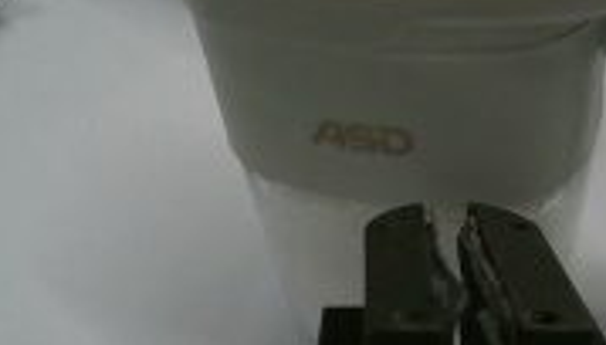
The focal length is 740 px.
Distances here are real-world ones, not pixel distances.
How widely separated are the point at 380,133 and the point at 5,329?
0.148m

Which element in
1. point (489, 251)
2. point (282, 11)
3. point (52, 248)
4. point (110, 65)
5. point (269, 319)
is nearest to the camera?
point (489, 251)

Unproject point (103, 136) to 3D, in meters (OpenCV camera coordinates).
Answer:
(-0.069, -0.012, 0.270)

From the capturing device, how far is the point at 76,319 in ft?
0.711

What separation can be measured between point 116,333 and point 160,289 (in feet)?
0.058

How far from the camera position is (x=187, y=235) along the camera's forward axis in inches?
9.12

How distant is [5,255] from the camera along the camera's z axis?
9.39 inches

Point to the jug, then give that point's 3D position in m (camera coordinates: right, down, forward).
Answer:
[448,25], at (0.021, -0.021, 0.105)

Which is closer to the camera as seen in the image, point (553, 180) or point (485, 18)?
point (485, 18)

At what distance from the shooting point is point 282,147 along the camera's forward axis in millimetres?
133

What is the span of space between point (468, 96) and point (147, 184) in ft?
0.513

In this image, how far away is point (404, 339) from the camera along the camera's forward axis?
75 millimetres

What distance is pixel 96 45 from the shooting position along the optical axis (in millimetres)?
309

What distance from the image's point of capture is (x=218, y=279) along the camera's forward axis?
21.8 cm

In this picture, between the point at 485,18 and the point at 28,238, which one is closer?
the point at 485,18

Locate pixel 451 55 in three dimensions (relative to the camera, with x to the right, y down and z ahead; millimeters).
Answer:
(22, -17, 109)

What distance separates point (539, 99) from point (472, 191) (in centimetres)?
1.9

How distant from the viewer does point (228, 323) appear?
206 millimetres
